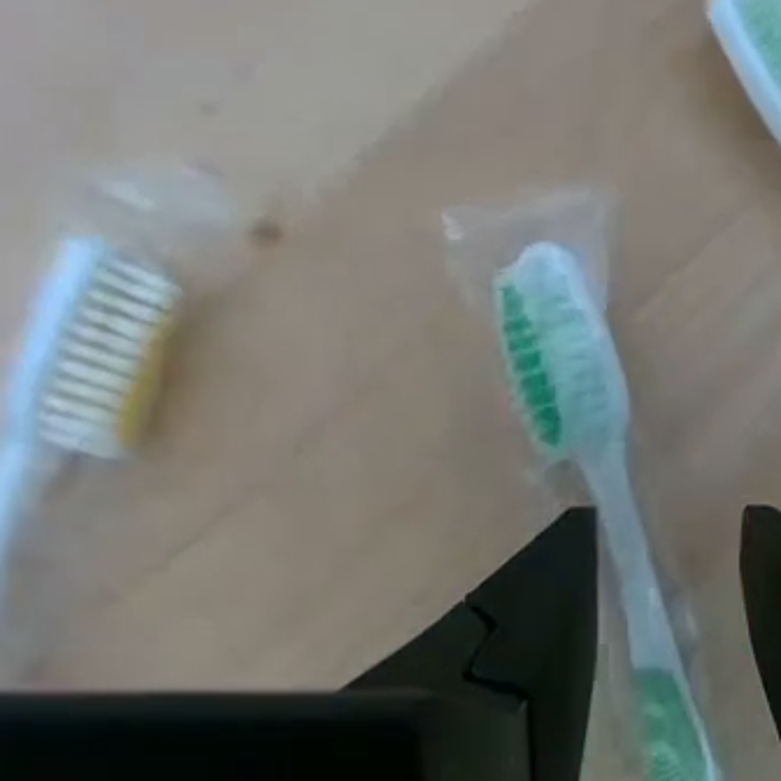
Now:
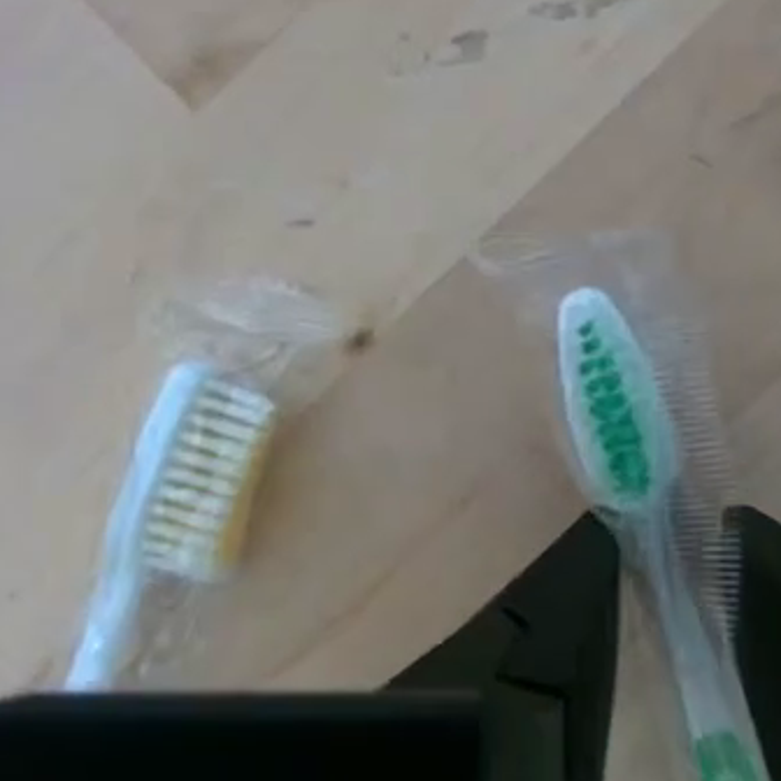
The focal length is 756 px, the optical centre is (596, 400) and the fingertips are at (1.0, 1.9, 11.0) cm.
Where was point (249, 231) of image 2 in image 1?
[152, 114]
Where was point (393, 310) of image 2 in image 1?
[299, 202]
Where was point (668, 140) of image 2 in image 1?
[569, 48]
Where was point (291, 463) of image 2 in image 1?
[195, 346]
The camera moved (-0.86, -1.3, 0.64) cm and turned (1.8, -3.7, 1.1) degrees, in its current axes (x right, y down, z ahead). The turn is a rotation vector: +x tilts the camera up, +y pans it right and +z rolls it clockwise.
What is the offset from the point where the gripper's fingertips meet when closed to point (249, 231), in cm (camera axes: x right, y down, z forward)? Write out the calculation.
Match in image 1: (152, 114)
Lens distortion: small
With the camera's turn undone = (152, 114) rotated by (-1.8, 3.7, -1.1) degrees = (215, 158)
Shift in y = 158 - 231 = -73 px
Pixels from centre = 158 - 400 = -242 px
Depth = (focal length * move down - pixels from centre * move ahead) / shift = (756 * (-1.3) - (-242) * 0.64) / (-73) = (-982.8 - (-154.88)) / (-73) = -827.92 / (-73) = 11.3 cm
Right of the camera = (x - centre x) * depth / focal length = (249 - 596) * 11.3 / 756 = -5.2 cm
Down from the camera = (y - centre y) * depth / focal length = (231 - 400) * 11.3 / 756 = -2.5 cm
From the fingertips = (right, down, depth) - fingertips = (-5.2, -2.5, 11.3) - (1.0, 1.9, 11.0) = (-6.2, -4.4, 0.3) cm
Between the fingers? no
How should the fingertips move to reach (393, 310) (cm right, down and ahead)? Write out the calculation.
Match in image 1: (299, 202)
Lens distortion: small
With the camera's turn undone = (299, 202) rotated by (-1.8, 3.7, -1.1) degrees = (353, 236)
Shift in y = 236 - 310 = -74 px
Pixels from centre = 236 - 400 = -164 px
Depth = (focal length * move down - pixels from centre * move ahead) / shift = (756 * (-1.3) - (-164) * 0.64) / (-74) = (-982.8 - (-104.96)) / (-74) = -877.84 / (-74) = 11.9 cm
Right of the camera = (x - centre x) * depth / focal length = (393 - 596) * 11.9 / 756 = -3.2 cm
Down from the camera = (y - centre y) * depth / focal length = (310 - 400) * 11.9 / 756 = -1.4 cm
From the fingertips = (right, down, depth) - fingertips = (-3.2, -1.4, 11.9) - (1.0, 1.9, 11.0) = (-4.2, -3.3, 0.9) cm
Between the fingers? no
